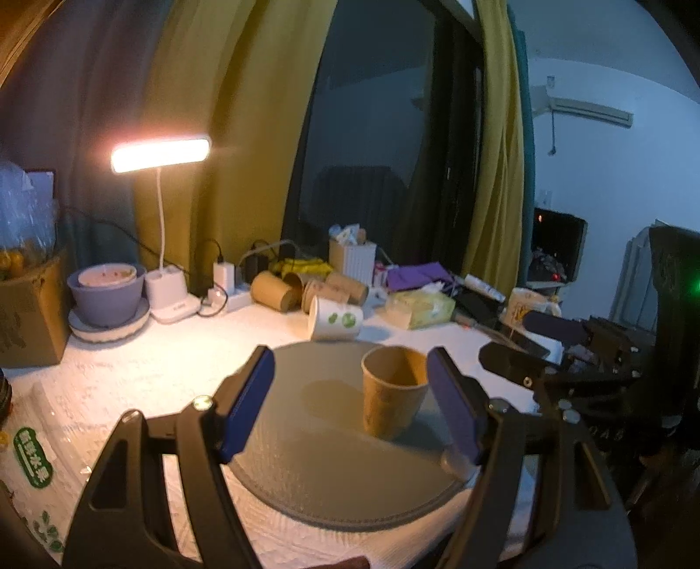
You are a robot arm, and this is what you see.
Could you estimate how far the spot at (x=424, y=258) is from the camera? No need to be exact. 1294 millimeters or so.
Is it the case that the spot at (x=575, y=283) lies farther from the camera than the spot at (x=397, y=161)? Yes
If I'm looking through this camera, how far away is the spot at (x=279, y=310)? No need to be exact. The camera is 513 millimeters from the spot at (x=279, y=310).
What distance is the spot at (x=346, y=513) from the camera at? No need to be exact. Maybe 160 millimeters.
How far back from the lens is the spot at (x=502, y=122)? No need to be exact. It's about 936 millimeters away.
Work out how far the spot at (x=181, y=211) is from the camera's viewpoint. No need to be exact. It's 423 millimeters away.
